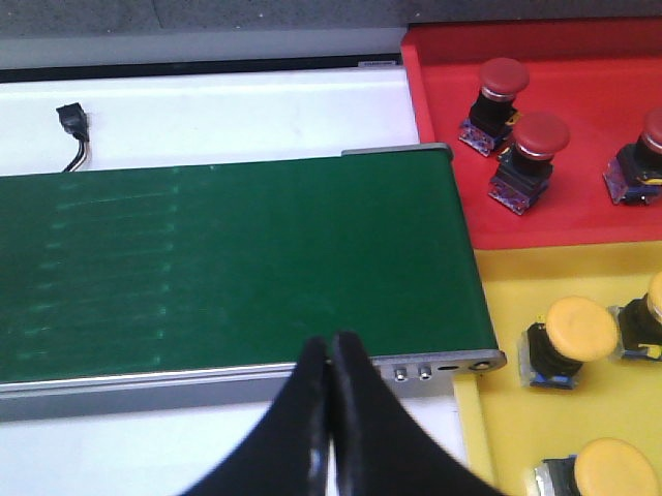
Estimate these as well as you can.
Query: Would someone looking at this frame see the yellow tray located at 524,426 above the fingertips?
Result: no
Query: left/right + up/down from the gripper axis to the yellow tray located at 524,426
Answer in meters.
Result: right by 0.121 m / down by 0.156 m
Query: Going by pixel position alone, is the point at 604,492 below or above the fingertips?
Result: below
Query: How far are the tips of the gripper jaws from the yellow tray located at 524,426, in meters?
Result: about 0.257 m
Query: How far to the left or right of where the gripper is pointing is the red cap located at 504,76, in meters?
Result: right by 0.128 m
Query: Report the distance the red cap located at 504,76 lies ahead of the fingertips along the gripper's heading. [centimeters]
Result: about 30.9 cm
